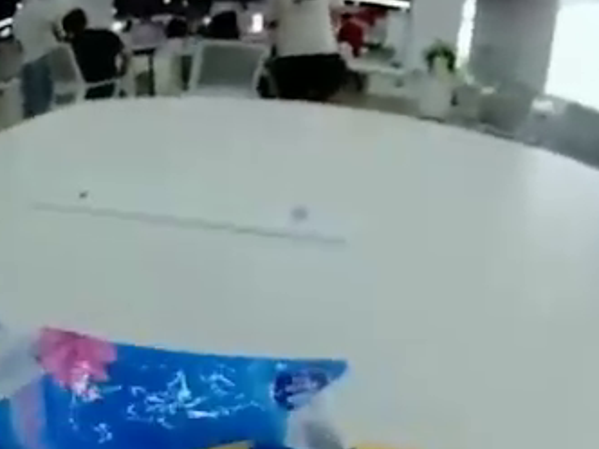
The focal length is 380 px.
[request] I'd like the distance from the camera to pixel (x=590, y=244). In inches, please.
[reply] 12.5
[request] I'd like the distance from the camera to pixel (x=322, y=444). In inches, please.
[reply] 4.9
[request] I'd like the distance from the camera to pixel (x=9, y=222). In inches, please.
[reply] 10.6
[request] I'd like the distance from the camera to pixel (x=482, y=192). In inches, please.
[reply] 15.9
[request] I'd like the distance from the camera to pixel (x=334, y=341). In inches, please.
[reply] 7.0
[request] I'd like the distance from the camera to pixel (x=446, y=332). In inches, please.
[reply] 7.4
